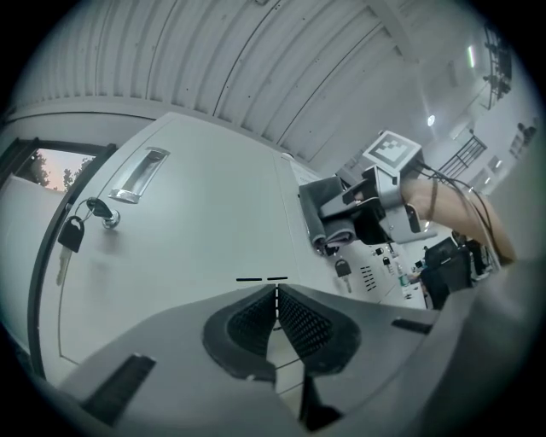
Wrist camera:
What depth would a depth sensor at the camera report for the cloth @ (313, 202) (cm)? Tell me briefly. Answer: It's 24.2 centimeters away.
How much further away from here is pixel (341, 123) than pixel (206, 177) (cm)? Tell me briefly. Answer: 96.2 centimeters more distance.
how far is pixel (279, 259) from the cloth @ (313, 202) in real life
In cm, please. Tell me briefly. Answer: 13.4 centimeters
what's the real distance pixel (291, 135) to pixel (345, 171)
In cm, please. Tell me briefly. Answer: Roughly 376.6 centimeters.
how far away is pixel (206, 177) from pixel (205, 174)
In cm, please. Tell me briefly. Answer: It's about 0.8 centimeters.
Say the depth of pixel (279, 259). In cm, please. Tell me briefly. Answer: 16.6 centimeters or so.
